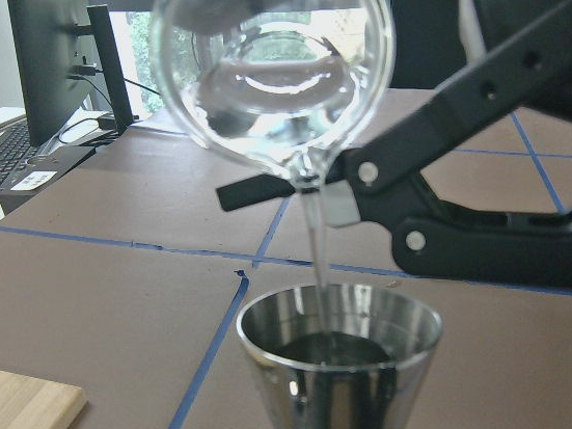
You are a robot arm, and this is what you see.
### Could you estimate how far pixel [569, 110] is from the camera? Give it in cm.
About 10.4 centimetres from the camera.

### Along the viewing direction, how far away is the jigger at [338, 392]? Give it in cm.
Estimated at 12.8 centimetres.

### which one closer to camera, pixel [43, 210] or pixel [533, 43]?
It's pixel [533, 43].

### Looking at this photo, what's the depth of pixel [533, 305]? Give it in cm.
Looks like 51.4 centimetres.

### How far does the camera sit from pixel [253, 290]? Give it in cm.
Around 55.5 centimetres.

